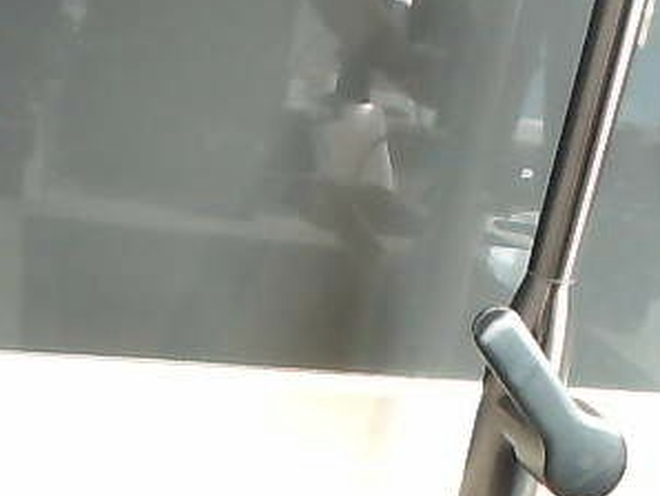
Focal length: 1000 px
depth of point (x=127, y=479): 20.6 inches
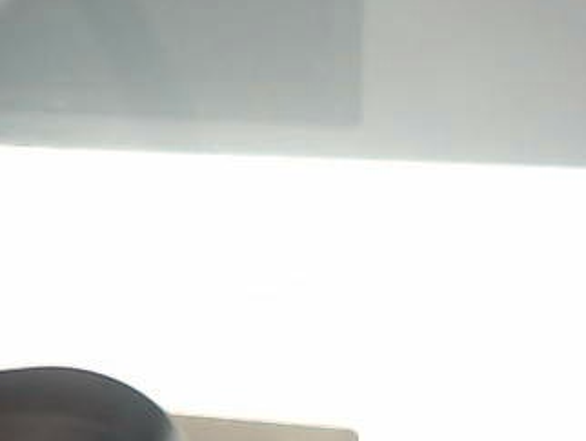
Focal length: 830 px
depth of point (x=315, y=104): 15.7 inches
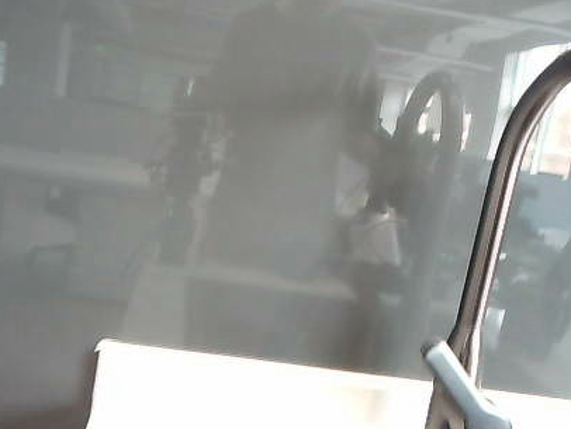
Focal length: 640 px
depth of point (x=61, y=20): 22.6 inches
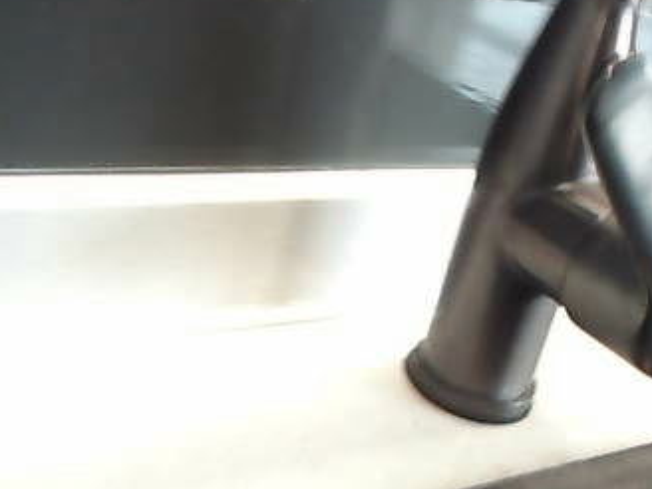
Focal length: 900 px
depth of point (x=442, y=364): 12.3 inches
